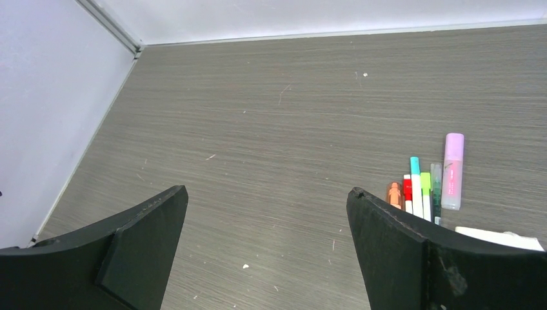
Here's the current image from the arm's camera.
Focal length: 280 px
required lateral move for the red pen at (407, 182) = Right.
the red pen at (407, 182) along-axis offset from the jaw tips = 160 mm.
